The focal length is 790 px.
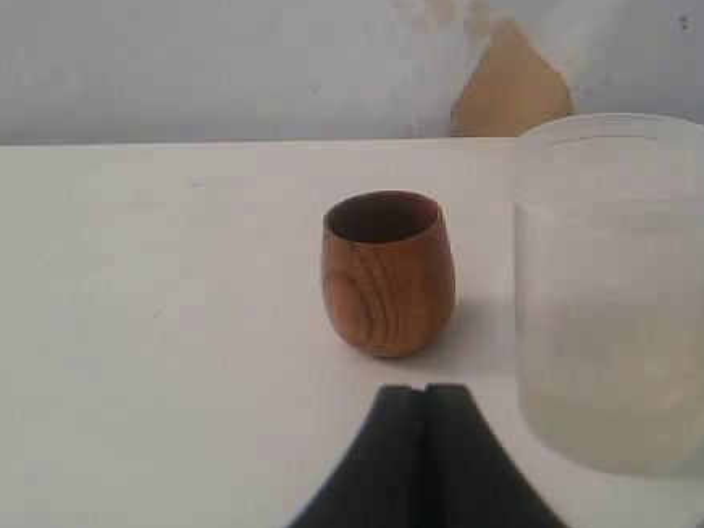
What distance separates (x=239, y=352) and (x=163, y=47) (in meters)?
0.36

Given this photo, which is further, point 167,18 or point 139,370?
point 167,18

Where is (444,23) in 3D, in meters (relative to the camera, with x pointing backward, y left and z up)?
(-0.663, -0.079, 0.205)

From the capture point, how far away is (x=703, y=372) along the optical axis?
1.148 ft

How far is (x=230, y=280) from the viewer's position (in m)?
0.53

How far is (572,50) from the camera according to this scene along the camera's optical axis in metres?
0.66

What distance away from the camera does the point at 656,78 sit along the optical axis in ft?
2.20

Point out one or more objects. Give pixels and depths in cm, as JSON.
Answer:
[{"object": "wooden cup", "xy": [389, 273], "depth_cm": 40.5}]

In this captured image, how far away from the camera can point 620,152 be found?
326mm

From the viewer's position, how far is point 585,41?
25.67 inches

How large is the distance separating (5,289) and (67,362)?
4.16 inches

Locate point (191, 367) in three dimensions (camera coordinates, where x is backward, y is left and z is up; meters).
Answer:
(-0.458, 0.089, -0.057)

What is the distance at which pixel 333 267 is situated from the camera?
419 mm

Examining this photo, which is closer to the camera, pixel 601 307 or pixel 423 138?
pixel 601 307

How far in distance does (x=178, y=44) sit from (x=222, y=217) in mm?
195

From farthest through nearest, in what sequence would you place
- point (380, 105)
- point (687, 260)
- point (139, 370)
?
1. point (380, 105)
2. point (139, 370)
3. point (687, 260)

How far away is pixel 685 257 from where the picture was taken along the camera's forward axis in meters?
0.30

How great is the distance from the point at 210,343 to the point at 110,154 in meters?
0.33
